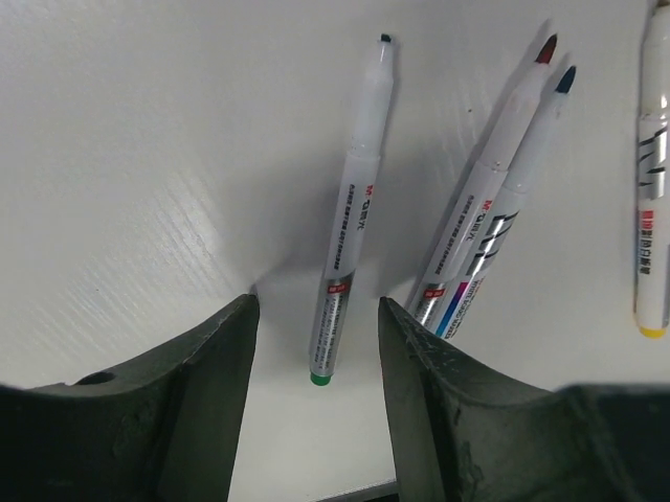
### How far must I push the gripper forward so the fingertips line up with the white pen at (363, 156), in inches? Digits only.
0.7

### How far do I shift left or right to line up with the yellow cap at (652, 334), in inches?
5.2 to the right

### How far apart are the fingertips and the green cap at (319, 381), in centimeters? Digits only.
4.1

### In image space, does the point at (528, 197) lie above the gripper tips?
yes

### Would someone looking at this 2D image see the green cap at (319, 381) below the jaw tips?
yes

